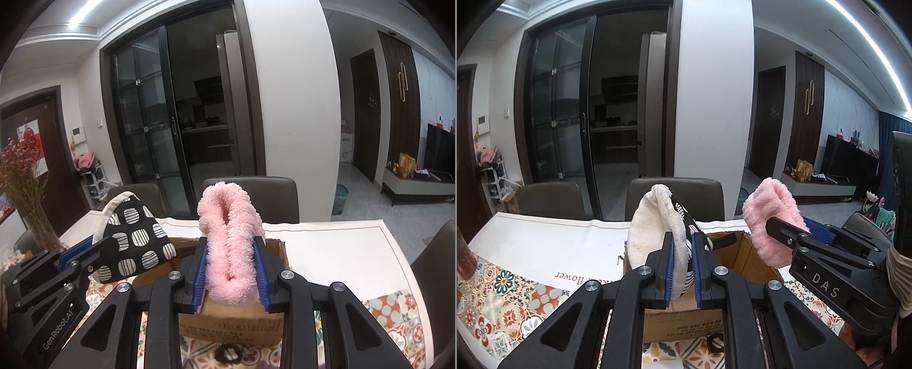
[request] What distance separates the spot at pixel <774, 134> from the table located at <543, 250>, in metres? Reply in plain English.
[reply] It's about 3.16 metres.
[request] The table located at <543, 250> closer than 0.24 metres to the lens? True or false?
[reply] False.
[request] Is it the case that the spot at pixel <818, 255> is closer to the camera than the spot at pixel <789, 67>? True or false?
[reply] True.
